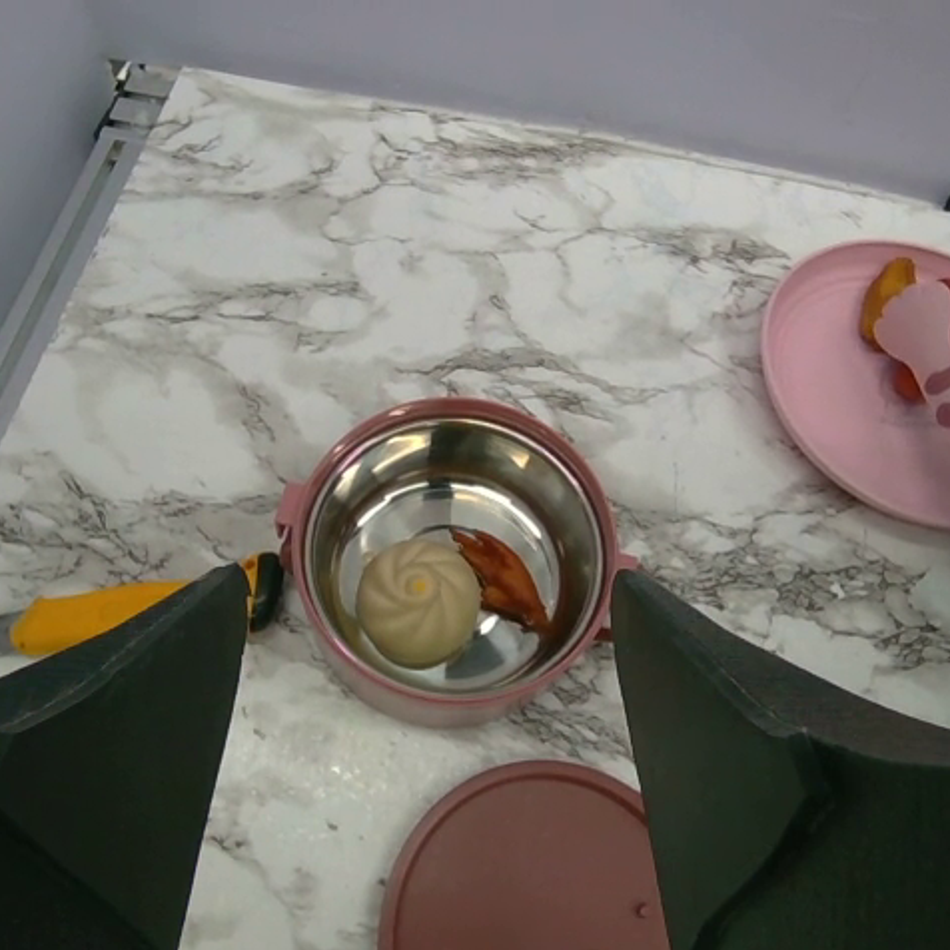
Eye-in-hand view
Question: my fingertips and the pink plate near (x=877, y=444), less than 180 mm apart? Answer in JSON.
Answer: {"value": false}

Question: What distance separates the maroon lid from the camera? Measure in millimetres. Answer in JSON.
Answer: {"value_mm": 350}

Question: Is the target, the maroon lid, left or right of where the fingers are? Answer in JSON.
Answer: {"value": "right"}

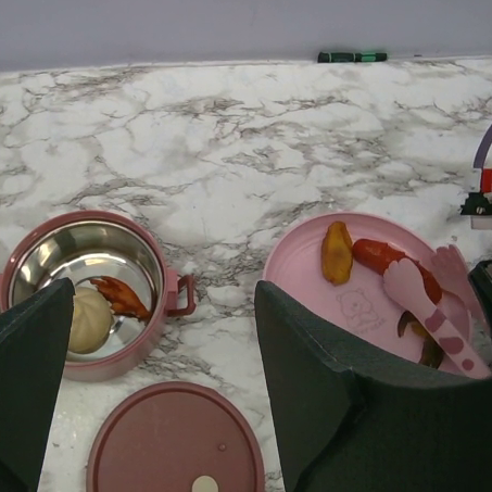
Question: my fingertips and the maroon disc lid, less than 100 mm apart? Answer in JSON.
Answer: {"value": false}

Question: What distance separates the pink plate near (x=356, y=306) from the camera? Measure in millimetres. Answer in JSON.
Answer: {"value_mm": 428}

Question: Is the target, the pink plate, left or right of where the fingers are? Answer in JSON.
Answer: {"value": "right"}

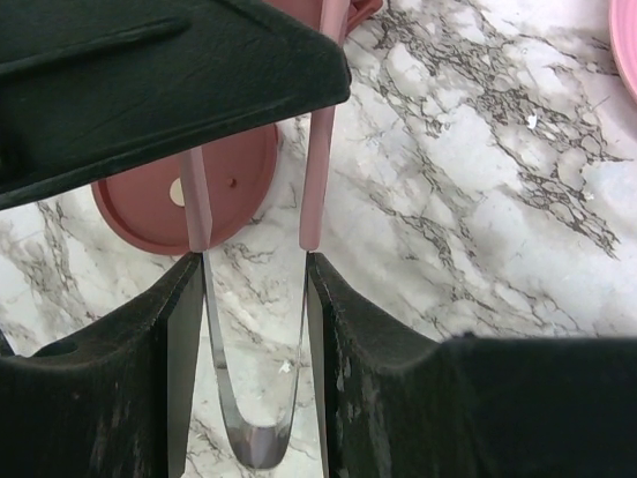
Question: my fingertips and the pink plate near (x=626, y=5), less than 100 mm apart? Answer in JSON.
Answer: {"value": false}

